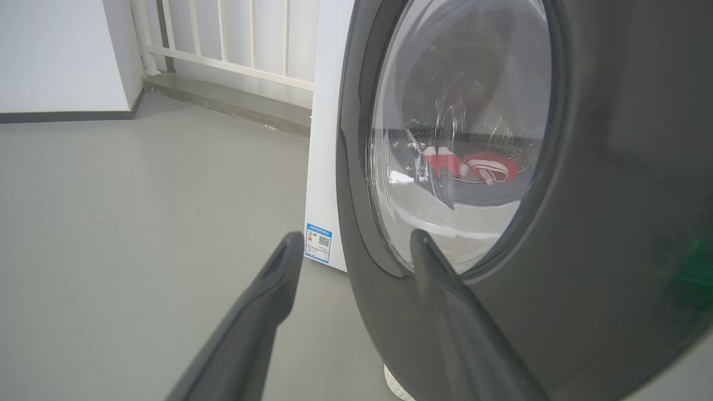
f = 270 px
Input: Q: distance between point <138, 71> and point <121, 50>? [inches]
Output: 5.7
Input: From this vantage point, how far off is point <176, 244>? [inches]
Output: 28.3
Input: how far is it point <176, 244> to point <224, 108>
[inches]
Output: 29.9
Input: How far is point <265, 82> to point <293, 60>? [inches]
Output: 8.6
Input: Checking: how far is point <293, 60> from my camera right now? [inches]
Output: 43.5
Input: Give me the depth of point <265, 82>. [inches]
Output: 49.1
Input: Report the depth value at point <224, 108>. [inches]
Output: 49.1
